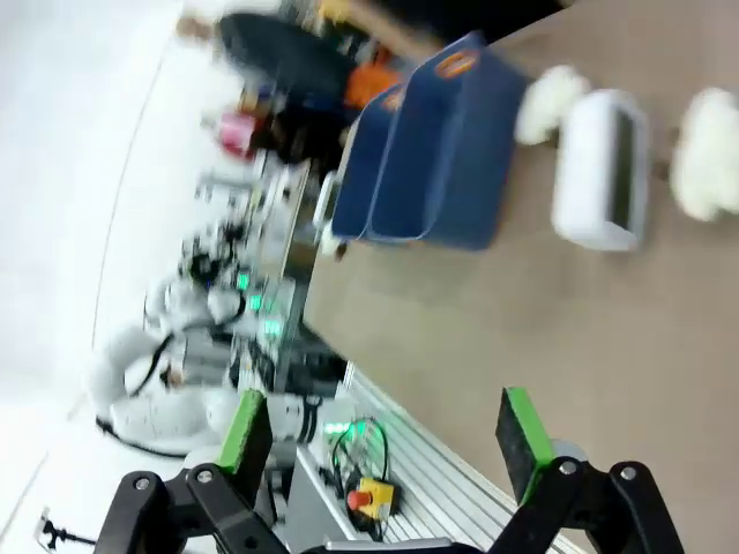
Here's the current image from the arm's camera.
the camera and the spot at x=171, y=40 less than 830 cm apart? yes
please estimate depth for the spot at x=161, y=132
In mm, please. Estimated at 4685 mm.
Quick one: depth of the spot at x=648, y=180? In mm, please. Maybe 308 mm.
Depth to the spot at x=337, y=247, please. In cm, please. I'd say 104.1 cm.
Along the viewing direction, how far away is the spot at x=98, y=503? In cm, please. The depth is 270.1 cm.
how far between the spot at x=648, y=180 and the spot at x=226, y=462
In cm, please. Best guess: 38.0 cm.
